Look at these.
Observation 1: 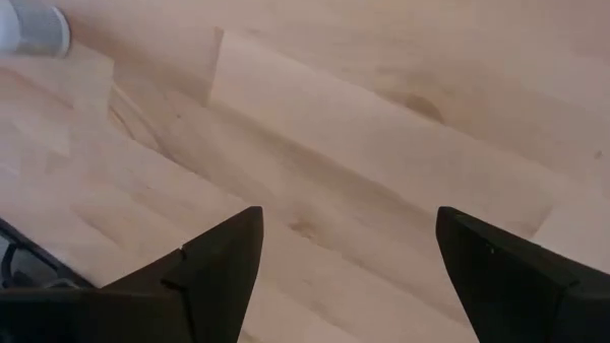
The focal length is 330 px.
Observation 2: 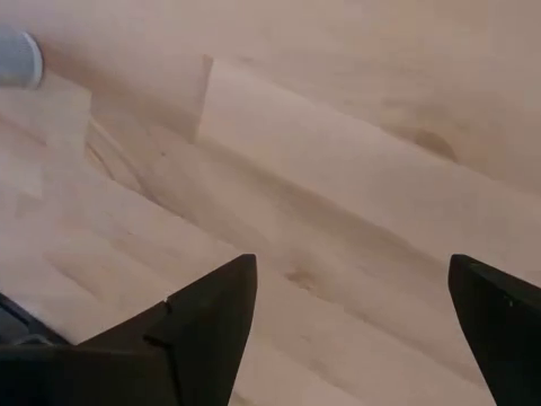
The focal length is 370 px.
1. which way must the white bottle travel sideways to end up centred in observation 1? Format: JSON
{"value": "right"}
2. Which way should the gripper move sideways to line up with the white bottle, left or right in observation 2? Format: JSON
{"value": "left"}
